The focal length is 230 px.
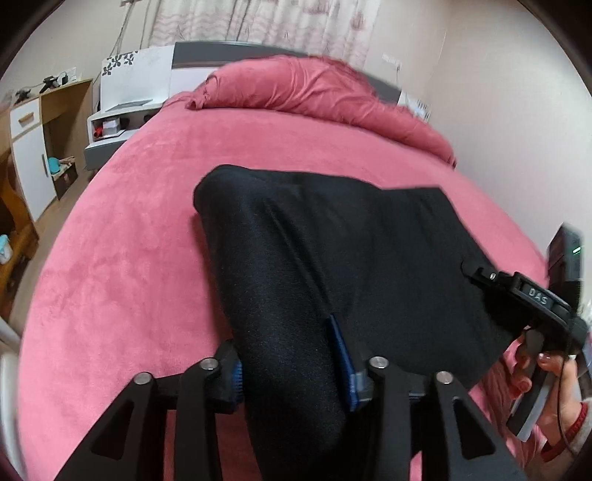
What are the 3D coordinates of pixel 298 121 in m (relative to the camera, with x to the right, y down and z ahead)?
(0.027, -0.480, 0.706)

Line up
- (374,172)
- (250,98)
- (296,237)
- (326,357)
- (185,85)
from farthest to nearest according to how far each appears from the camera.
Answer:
(185,85) > (250,98) > (374,172) > (296,237) > (326,357)

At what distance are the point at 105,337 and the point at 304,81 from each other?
3.462 feet

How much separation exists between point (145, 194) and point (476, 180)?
2204mm

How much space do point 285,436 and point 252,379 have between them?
0.095 feet

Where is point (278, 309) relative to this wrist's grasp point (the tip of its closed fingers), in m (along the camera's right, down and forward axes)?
(-0.006, -0.010, -0.027)

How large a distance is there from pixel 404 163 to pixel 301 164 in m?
0.456

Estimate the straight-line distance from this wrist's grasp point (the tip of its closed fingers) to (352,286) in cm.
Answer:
4.2

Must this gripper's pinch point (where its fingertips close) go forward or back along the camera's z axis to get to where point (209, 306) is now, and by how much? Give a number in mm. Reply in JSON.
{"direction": "forward", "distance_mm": 37}

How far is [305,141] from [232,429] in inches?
22.62

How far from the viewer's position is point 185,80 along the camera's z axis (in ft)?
3.367

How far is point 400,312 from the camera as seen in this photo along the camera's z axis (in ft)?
0.441

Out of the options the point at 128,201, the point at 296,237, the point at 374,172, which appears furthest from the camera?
the point at 374,172

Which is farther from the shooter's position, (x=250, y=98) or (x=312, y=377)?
(x=250, y=98)

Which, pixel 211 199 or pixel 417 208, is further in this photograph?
pixel 417 208

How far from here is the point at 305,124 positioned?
2.270 ft

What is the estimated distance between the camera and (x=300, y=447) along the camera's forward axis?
67 mm

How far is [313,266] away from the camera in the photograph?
125mm

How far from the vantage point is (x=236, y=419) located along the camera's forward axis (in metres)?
0.114

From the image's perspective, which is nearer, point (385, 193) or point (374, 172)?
point (385, 193)

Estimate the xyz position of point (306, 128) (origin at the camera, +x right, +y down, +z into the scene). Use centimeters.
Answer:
(4.7, -40.2, 63.5)

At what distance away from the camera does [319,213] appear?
156mm

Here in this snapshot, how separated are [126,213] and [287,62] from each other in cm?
100.1

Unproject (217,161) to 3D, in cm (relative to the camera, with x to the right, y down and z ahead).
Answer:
(-12.3, -15.8, 34.2)

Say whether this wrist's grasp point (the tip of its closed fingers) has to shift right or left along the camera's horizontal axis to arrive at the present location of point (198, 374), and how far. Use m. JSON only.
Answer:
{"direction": "left", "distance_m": 0.032}

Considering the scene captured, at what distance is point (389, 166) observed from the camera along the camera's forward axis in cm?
54.1

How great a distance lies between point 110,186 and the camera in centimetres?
26.1
